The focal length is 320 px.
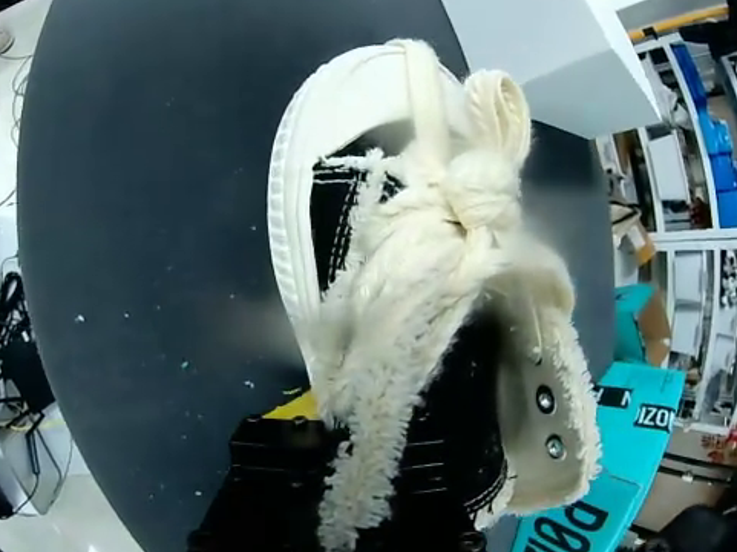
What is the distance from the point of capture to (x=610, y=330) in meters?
0.431

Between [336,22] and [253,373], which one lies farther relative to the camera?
[336,22]

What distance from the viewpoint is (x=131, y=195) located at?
131mm

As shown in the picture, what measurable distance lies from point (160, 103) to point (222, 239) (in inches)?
3.56

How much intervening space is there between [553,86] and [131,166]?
0.319m

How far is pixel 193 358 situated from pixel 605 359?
22.74 inches

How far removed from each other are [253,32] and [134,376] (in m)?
0.222

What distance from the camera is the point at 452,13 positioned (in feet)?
0.780

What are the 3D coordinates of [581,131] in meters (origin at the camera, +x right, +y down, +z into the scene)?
(0.304, -0.198, 0.349)

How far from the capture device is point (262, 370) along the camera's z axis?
0.552 ft

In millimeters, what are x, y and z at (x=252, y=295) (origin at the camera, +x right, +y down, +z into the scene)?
(-62, 10, 165)

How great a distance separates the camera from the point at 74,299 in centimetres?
11.6

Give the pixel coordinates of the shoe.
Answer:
[431,244]

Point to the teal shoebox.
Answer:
(569, 535)

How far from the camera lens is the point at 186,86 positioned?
141mm

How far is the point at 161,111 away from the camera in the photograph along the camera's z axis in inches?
5.35

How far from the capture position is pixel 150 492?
0.130 m

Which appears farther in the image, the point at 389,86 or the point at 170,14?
the point at 170,14

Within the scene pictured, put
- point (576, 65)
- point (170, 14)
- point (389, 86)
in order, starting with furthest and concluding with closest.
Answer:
point (576, 65)
point (170, 14)
point (389, 86)
